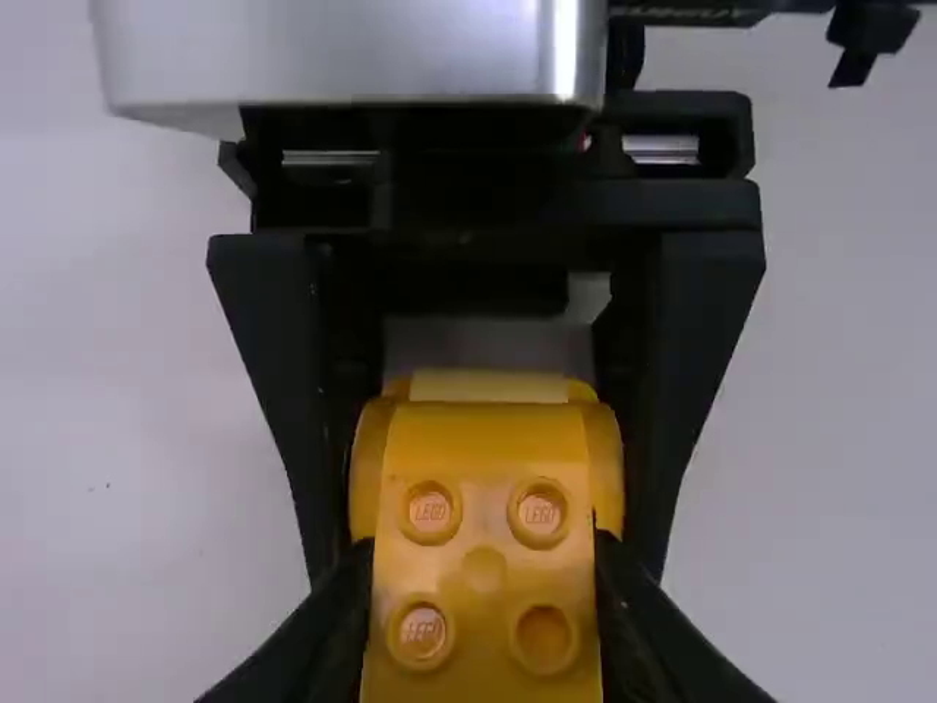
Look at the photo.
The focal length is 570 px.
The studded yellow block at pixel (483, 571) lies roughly 1.4 centimetres from the fingertips.
